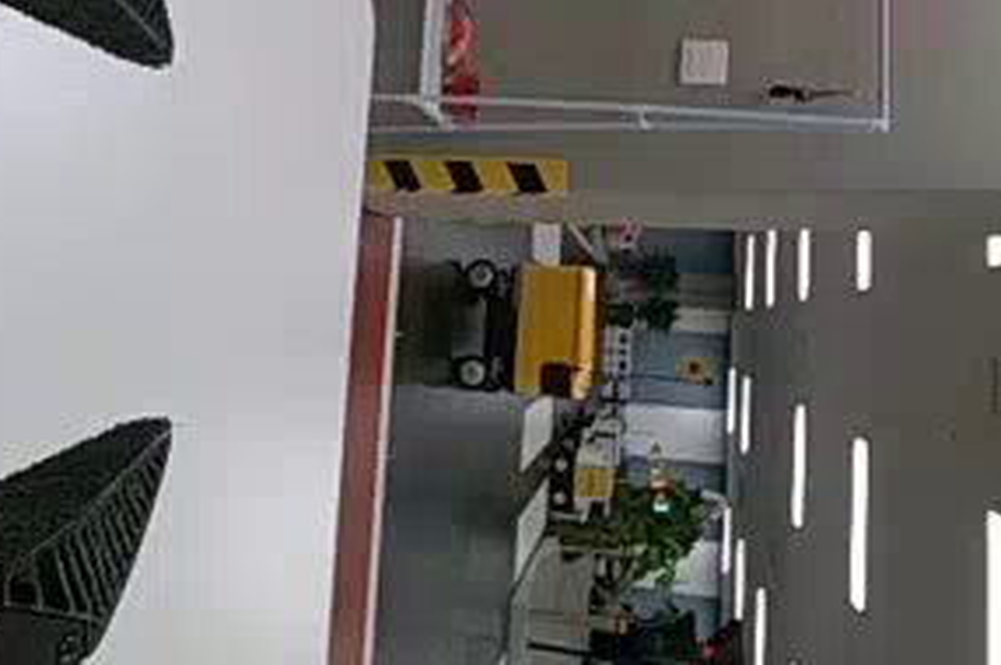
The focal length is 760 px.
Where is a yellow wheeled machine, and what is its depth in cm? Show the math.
Position in the image: (540, 351)
Endpoints: (521, 393), (533, 264)
Apparent span = √((533 - 521)² + (393 - 264)²) = 130 px
Actual span ≈ 71.3 cm
Depth = focal length × actual span / apparent span = 760 × 71.3 / 130 = 416.8 cm
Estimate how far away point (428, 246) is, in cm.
369.7
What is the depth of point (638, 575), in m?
8.315
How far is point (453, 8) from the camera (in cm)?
206.2
